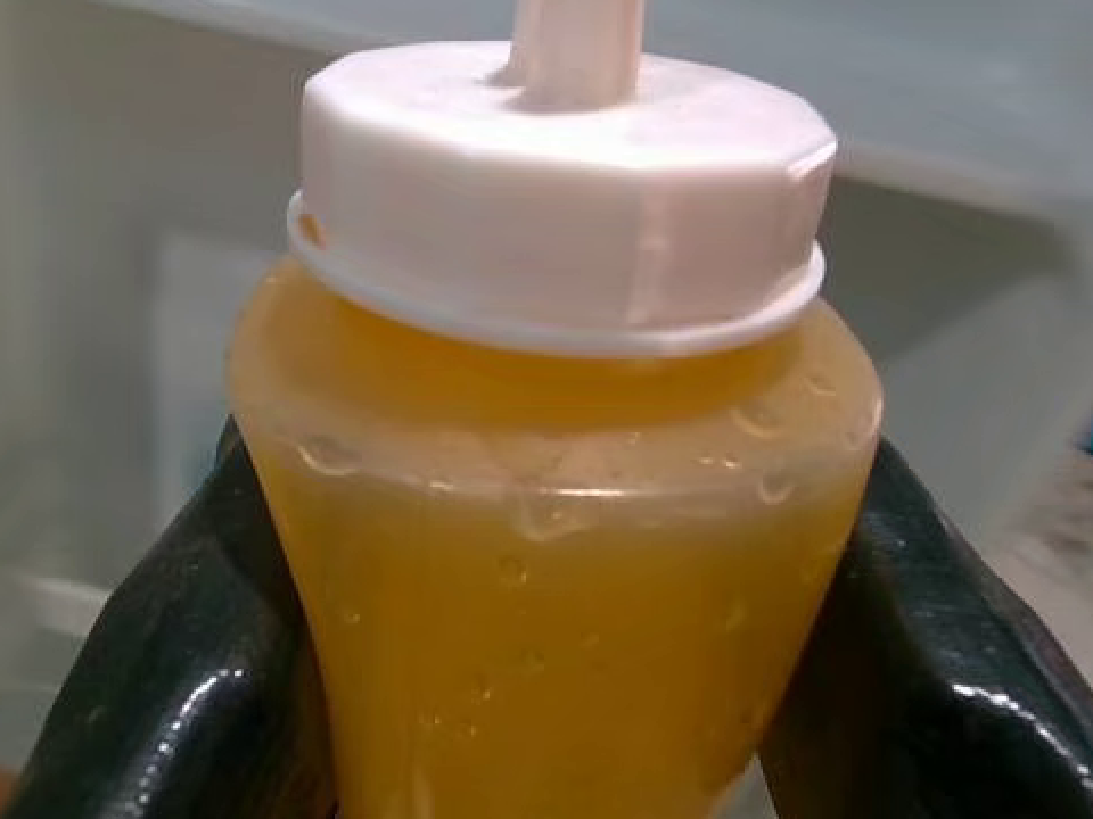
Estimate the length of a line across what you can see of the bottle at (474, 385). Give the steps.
True span: about 4.4 cm
Opposite edges: (242, 427), (838, 321)
Span in the image = sqrt((838 - 242)^2 + (427 - 321)^2) = 605 px
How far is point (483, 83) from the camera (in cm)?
6.5
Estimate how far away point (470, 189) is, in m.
0.055
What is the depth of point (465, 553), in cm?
5.5
